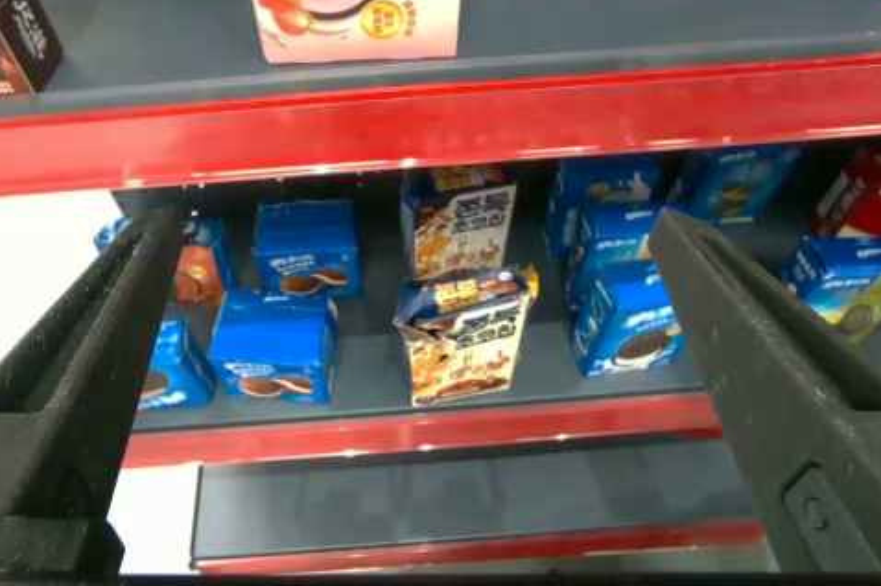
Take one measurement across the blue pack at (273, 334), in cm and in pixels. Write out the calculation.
Real size ≈ 10.2 cm
Edge pixels: (269, 397), (277, 296)
Size in pixels = √((277 - 269)² + (397 - 296)²) = 101 px
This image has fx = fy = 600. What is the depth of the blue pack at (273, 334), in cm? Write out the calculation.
Distance = focal length × real size / size in pixels = 600 × 10.2 / 101 = 60.6 cm
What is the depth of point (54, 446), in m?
0.08
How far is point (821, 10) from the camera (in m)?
0.30
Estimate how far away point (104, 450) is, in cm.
8.9
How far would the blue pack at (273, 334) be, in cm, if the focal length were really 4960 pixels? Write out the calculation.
Distance = focal length × real size / size in pixels = 4960 × 10.2 / 101 = 500.9 cm
